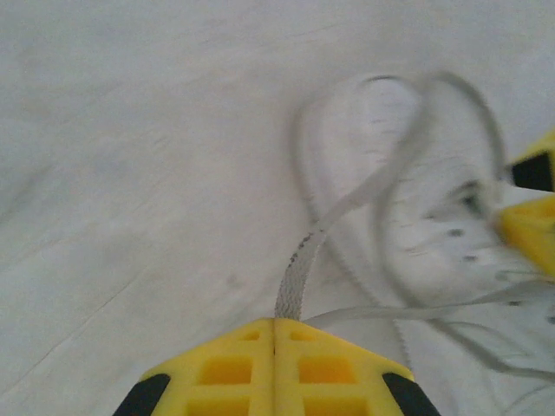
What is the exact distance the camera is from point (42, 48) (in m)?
0.170

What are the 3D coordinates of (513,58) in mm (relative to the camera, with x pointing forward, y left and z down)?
(304, -217, -136)

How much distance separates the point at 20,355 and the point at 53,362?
0.014 metres

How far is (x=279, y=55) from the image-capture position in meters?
0.218

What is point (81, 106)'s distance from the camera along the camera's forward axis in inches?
6.82

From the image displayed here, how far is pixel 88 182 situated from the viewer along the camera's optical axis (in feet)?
0.560

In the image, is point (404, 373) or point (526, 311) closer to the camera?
point (404, 373)

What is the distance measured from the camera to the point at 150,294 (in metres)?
0.176

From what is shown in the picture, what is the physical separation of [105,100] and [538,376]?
240 millimetres

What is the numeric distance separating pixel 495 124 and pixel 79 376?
0.343m

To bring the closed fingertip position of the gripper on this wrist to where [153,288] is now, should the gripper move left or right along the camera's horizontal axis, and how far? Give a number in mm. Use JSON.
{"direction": "left", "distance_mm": 62}

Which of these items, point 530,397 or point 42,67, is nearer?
point 530,397

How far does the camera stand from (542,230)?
140 mm

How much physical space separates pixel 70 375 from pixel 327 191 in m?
0.158

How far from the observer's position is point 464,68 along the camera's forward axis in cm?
27.9

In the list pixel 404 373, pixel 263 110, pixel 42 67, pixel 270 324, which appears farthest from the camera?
pixel 263 110

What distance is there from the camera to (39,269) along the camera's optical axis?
0.159 m

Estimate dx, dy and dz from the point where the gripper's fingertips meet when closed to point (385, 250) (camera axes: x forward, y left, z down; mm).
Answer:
(81, -57, -14)

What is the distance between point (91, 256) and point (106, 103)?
80 mm

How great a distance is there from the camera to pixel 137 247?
6.93 inches

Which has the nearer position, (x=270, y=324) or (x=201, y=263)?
(x=270, y=324)

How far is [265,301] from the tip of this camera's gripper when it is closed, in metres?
0.106

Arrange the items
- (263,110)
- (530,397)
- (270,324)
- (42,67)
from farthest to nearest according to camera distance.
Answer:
(263,110) → (42,67) → (530,397) → (270,324)

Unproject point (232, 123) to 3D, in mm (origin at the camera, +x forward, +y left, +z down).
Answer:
(202, 23, -51)

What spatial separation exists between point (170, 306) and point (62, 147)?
97 mm

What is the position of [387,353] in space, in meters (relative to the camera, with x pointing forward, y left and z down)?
(0.223, -0.075, 0.095)

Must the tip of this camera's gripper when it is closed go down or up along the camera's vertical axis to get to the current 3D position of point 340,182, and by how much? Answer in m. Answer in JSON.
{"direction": "up", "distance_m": 0.049}
